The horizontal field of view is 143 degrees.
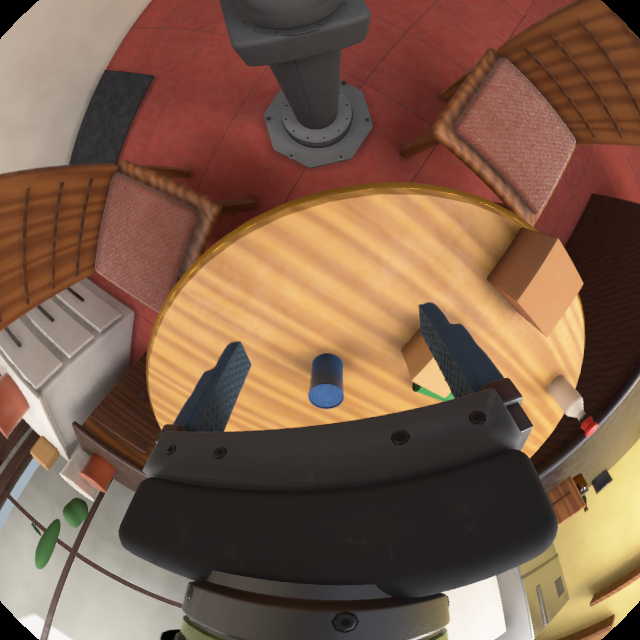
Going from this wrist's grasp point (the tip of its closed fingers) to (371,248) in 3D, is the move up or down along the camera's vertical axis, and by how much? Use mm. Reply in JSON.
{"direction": "up", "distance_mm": 125}

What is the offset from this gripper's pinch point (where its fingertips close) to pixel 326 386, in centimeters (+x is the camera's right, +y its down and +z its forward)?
(0.5, 10.1, 26.5)

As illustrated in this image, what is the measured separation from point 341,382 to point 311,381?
0.05 metres

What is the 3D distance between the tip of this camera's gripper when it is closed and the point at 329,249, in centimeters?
27.5

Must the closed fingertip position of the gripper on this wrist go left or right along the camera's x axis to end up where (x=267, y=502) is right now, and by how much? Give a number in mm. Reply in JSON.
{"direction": "left", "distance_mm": 17}

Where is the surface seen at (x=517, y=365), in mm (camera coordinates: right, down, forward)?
(482, 111, 491)

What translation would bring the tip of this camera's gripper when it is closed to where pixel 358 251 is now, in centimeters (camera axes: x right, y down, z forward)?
(5.6, -12.0, 24.5)

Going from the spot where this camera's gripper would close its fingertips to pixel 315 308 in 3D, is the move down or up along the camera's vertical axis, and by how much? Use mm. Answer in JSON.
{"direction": "up", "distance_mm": 31}

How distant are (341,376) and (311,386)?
60mm

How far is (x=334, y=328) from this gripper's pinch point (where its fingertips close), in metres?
0.31

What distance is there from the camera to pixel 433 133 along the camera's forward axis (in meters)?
0.54

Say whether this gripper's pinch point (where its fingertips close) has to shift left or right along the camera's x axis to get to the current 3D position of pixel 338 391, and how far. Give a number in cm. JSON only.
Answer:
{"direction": "right", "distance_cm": 2.6}

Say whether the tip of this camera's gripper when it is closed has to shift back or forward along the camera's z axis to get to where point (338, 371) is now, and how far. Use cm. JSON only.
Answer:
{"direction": "forward", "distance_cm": 30.1}

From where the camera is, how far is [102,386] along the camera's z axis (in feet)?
4.10

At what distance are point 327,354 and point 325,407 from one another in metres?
0.10

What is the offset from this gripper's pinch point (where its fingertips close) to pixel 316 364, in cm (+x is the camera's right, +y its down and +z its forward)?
(-1.2, 7.2, 31.8)

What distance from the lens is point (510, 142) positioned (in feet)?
1.55

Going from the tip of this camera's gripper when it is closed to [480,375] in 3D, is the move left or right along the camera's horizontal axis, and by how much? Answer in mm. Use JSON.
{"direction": "right", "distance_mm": 53}

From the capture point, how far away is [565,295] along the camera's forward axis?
0.30 metres

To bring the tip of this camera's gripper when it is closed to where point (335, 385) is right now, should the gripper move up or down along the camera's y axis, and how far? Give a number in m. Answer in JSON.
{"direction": "down", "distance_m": 0.097}
